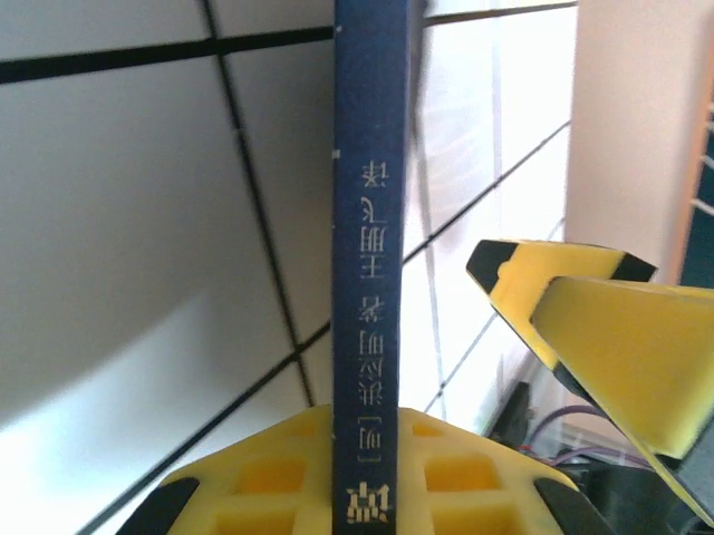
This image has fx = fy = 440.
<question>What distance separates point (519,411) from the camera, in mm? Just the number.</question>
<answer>406</answer>
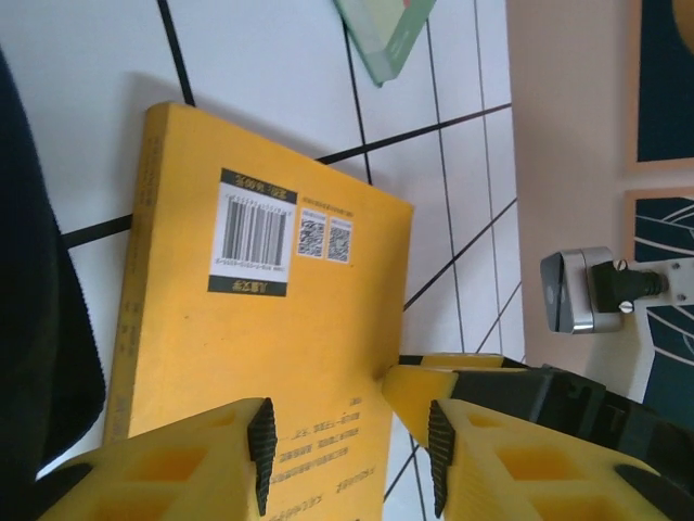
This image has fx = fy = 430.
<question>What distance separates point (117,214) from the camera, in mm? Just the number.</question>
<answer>121</answer>
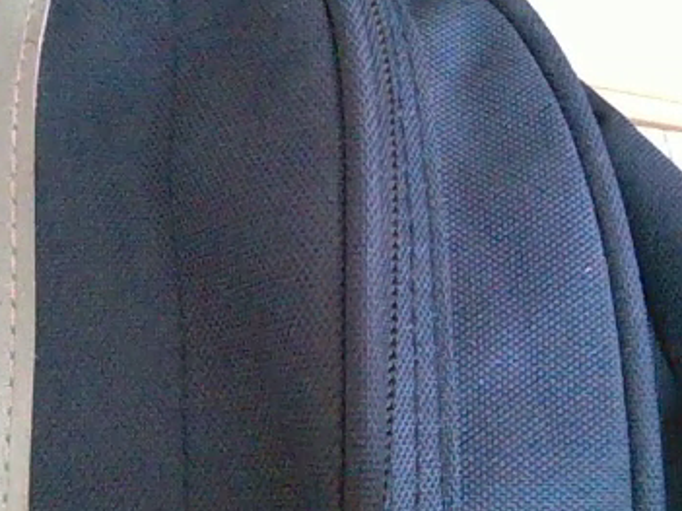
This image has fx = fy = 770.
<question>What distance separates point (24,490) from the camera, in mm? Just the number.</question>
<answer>103</answer>
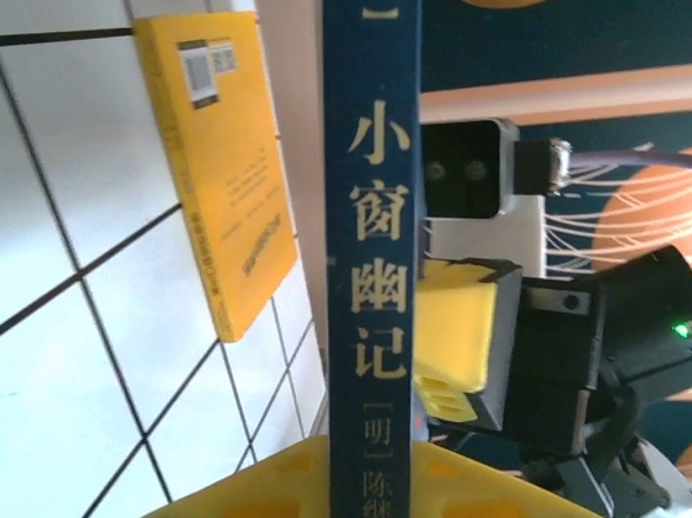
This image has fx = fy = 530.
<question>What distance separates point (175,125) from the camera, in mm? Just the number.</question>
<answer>313</answer>
